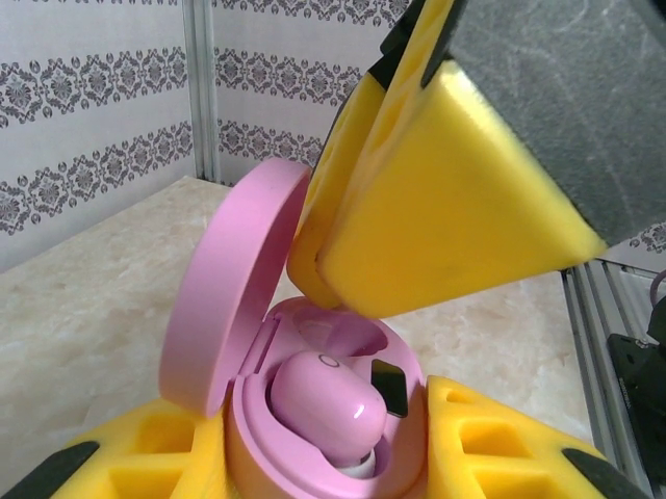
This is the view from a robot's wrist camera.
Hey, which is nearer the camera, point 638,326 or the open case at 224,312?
The open case at 224,312
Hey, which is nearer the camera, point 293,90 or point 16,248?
Point 16,248
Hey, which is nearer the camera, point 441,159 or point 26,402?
Point 441,159
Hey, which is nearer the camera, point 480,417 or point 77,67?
Point 480,417
